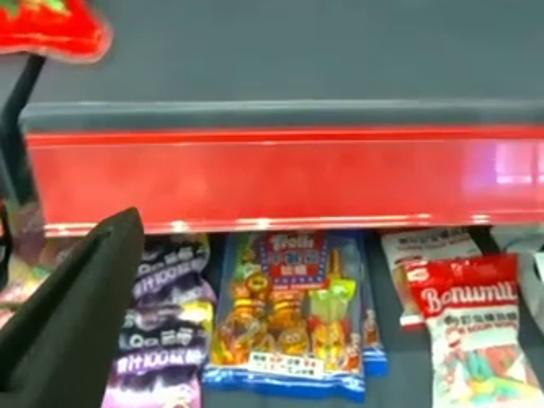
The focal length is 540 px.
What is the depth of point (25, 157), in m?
0.216
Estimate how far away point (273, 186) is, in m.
0.206
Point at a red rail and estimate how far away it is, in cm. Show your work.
Pixel: (314, 172)
Endpoints: (432, 129), (433, 224)
Size in the image = sqrt((433 - 432)^2 + (224 - 129)^2) = 95 px
Actual size ≈ 3.8 cm
Distance from the camera = focal length * actual size / size in the image = 540 * 3.8 / 95 = 21.6 cm
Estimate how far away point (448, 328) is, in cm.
56.1
